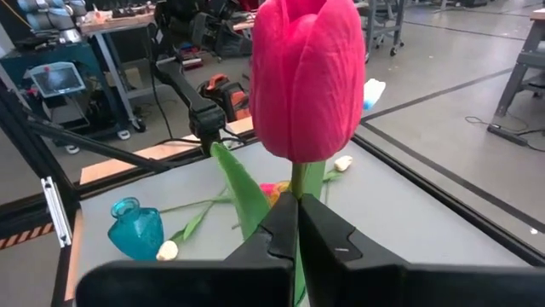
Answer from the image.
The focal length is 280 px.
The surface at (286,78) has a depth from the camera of 8.4 centimetres.
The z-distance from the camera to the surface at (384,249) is 6.4 centimetres.
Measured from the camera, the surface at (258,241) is 6.5 centimetres away.
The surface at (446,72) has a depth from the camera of 327.1 centimetres.
